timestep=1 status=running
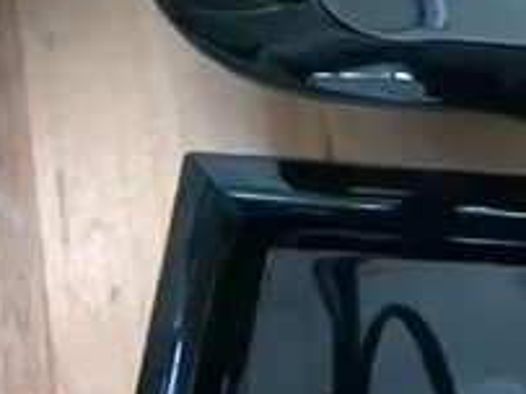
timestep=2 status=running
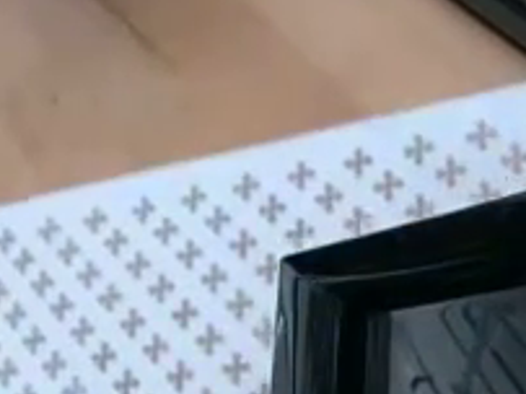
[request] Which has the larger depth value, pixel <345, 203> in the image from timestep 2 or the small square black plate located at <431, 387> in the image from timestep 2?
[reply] Pixel <345, 203> in the image from timestep 2
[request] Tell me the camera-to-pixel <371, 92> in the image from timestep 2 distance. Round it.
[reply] 40 centimetres
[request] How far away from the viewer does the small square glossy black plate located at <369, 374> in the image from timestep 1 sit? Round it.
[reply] 11 centimetres
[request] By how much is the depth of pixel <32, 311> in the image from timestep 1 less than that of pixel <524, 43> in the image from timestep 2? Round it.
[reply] 22 centimetres
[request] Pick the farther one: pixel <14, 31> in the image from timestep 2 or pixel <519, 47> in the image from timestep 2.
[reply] Pixel <14, 31> in the image from timestep 2
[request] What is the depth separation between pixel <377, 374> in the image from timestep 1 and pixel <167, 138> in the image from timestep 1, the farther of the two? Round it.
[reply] 3 centimetres
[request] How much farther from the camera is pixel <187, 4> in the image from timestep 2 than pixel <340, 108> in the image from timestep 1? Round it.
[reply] 36 centimetres
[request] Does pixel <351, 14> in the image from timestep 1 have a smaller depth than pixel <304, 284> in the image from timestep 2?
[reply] Yes
